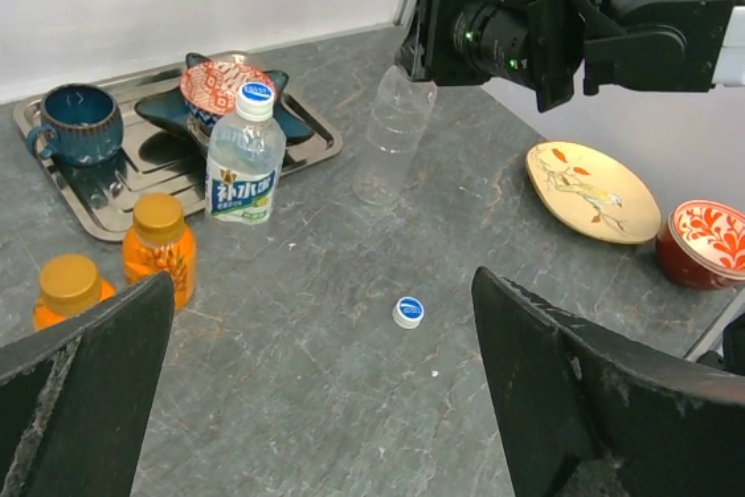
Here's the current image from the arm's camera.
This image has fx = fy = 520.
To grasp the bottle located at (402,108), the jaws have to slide right.
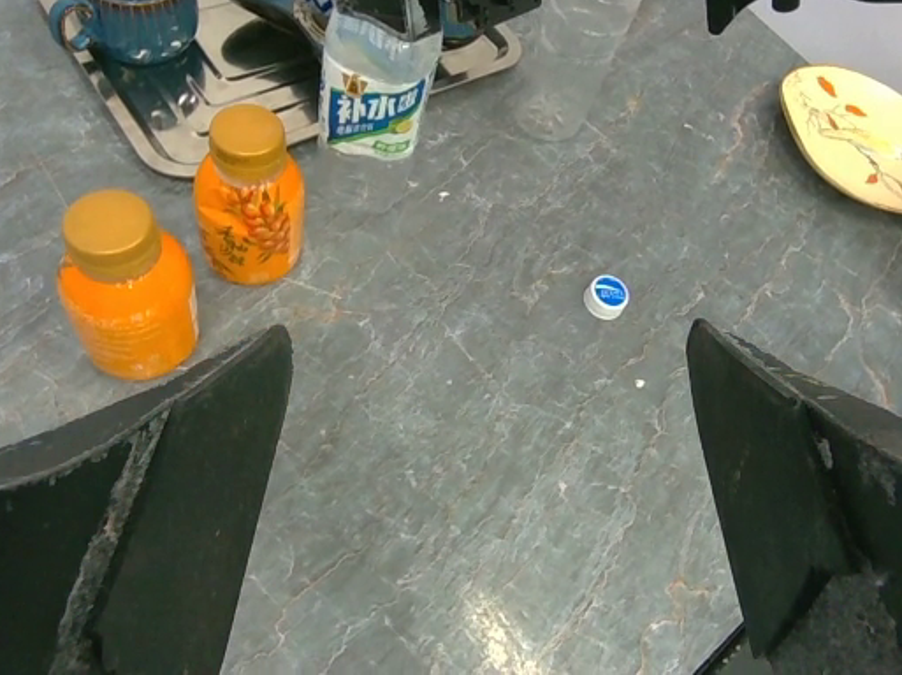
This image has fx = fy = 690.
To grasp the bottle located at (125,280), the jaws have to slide left.
